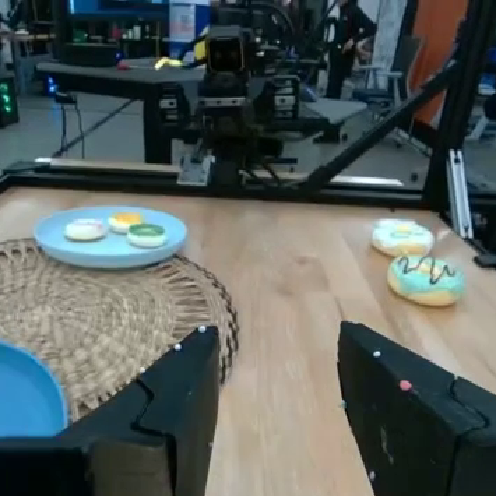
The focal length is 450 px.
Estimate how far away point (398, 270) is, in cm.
51.1
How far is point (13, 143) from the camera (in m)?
3.737
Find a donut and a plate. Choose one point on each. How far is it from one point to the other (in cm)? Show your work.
Donut: at (426, 281), depth ≈ 48.9 cm
Plate: at (106, 253), depth ≈ 49.7 cm
Gap across the image ≈ 35.0 cm
Depth gap = 49.7 − 48.9 = 0.8 cm
Straight-line distance = √(gap across the image² + depth gap²) = √(35.0² + 0.8²) = 35.0 cm
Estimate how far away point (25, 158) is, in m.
3.382
